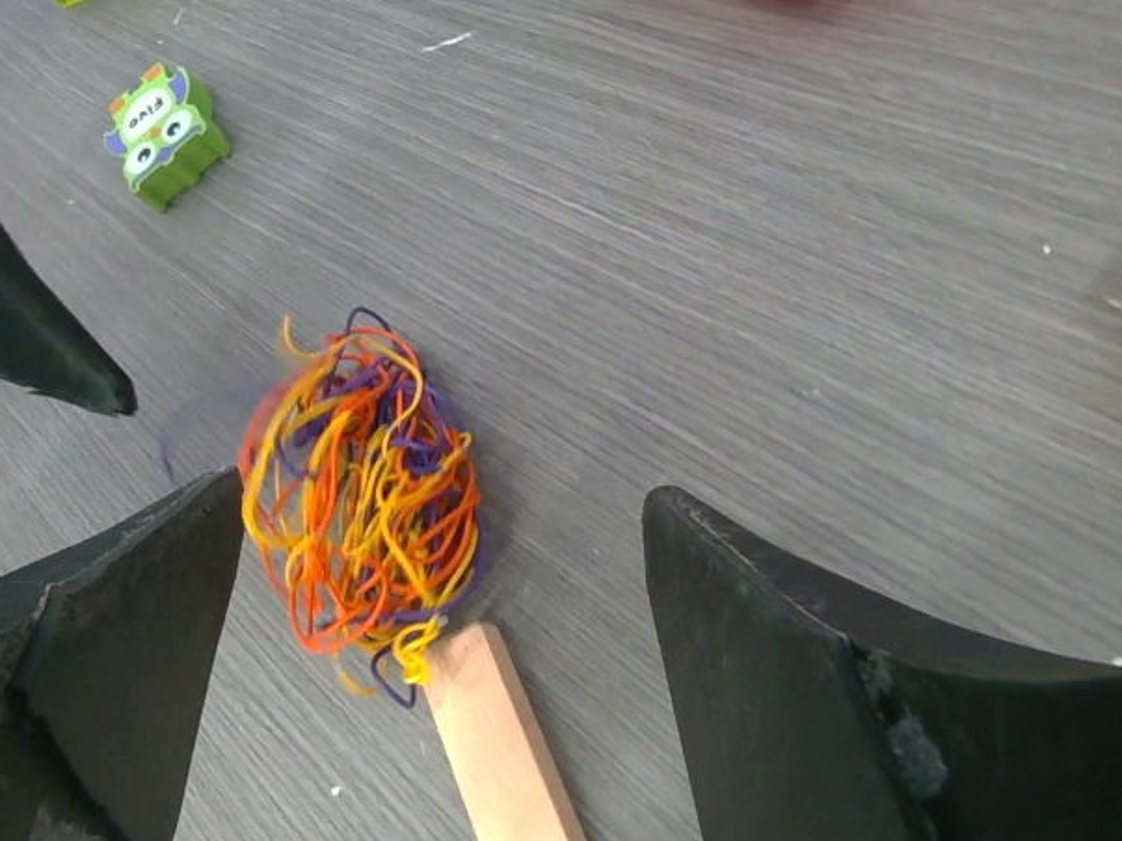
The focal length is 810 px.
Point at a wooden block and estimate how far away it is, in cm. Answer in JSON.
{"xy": [501, 763], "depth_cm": 22.1}
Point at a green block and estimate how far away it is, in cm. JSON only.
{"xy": [168, 142], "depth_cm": 37.3}
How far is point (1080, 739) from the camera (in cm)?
4.9
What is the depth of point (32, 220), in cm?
43.3
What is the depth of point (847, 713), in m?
0.07
